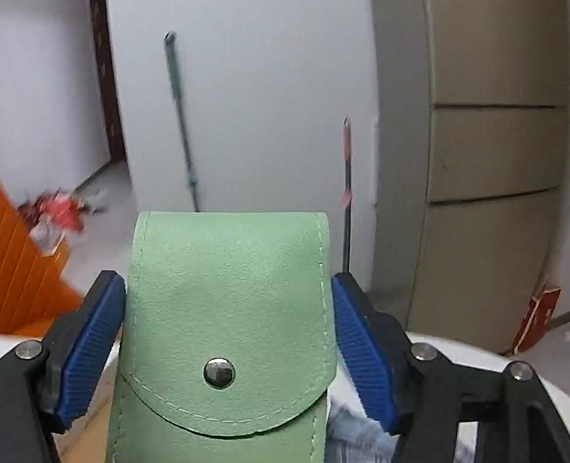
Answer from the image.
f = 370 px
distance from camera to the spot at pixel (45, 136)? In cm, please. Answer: It's roughly 251.2 cm from the lens.
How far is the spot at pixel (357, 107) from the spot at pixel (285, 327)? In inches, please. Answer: Roughly 50.4 in.
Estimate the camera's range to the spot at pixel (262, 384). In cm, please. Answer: The depth is 10.3 cm.
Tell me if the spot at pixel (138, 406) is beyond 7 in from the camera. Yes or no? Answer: No.
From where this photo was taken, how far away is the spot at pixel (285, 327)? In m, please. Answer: It's about 0.111 m away.
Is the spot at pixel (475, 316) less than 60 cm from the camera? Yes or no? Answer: No.
